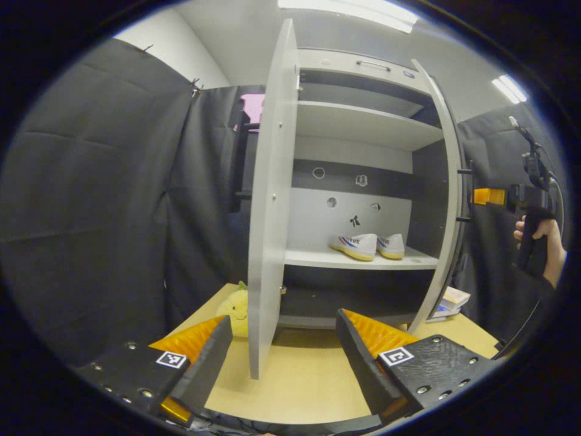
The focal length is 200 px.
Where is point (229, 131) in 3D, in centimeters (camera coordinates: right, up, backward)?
(-33.6, 55.3, -95.1)

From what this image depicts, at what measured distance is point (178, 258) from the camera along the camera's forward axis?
3.072 ft

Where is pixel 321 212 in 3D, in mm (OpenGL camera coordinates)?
(119, 25, -743)

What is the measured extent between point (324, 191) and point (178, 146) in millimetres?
890

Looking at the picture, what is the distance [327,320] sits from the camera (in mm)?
549

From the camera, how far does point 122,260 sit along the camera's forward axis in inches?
23.31

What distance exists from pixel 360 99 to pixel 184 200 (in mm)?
1003

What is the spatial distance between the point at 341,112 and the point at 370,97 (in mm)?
245

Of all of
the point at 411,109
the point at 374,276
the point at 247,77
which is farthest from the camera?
the point at 247,77

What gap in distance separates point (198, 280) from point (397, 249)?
3.304 ft

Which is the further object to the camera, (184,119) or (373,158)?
(184,119)

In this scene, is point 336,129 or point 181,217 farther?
point 181,217

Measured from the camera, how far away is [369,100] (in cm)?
57.7

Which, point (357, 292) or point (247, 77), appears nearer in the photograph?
point (357, 292)

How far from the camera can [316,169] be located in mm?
732

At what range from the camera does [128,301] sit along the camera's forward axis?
582mm

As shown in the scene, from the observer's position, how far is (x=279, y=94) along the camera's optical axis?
0.19 metres

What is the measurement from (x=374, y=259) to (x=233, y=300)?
48.3cm

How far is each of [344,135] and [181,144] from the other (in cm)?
88.7

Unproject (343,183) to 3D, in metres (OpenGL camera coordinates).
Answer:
(0.209, 0.152, -0.730)

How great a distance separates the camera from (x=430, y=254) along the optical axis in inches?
21.42

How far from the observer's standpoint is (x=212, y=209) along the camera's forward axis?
0.95m

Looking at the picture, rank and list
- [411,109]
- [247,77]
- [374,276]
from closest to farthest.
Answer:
[411,109], [374,276], [247,77]
